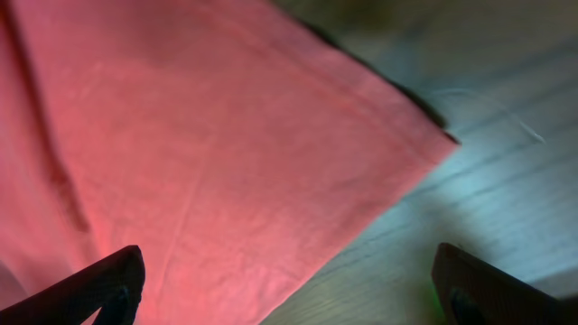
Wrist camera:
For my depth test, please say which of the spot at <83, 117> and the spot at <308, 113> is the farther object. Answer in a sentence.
The spot at <83, 117> is the farther one.
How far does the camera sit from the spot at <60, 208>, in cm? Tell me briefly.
Estimated at 21.9 cm.
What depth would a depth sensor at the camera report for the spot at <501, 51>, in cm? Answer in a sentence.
I'd estimate 11.7 cm.
